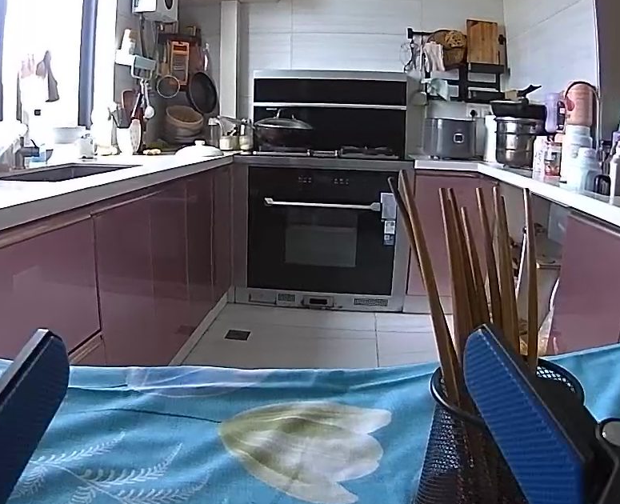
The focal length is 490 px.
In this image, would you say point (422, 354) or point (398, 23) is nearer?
point (422, 354)

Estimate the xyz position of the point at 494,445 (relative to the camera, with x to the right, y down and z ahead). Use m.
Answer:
(0.095, 0.100, 0.227)

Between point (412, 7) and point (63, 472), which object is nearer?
point (63, 472)

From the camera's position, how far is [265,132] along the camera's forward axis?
8.589ft

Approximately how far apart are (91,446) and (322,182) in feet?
7.22

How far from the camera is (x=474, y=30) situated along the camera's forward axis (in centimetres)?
266.8

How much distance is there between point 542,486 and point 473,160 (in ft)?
8.60

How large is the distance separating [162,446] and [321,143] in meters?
2.52

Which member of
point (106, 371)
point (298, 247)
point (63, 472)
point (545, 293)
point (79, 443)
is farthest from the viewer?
point (298, 247)

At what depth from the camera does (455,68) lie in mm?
2726

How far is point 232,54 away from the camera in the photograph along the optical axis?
2.80 m

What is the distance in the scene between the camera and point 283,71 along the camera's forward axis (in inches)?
109.82

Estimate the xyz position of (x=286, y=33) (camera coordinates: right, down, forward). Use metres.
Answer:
(-0.133, -1.338, 2.819)

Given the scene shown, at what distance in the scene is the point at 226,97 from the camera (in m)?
2.87

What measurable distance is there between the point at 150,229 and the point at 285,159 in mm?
1079

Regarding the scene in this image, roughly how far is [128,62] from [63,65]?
1.111ft

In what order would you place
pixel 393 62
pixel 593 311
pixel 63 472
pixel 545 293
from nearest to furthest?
pixel 63 472
pixel 593 311
pixel 545 293
pixel 393 62

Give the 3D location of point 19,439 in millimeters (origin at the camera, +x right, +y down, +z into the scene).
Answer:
(-58, 41, 83)

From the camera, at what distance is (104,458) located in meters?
0.31

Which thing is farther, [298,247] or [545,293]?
[298,247]

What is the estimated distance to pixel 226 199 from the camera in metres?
2.47

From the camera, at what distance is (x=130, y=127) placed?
2261 millimetres

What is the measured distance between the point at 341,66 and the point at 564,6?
1.43m
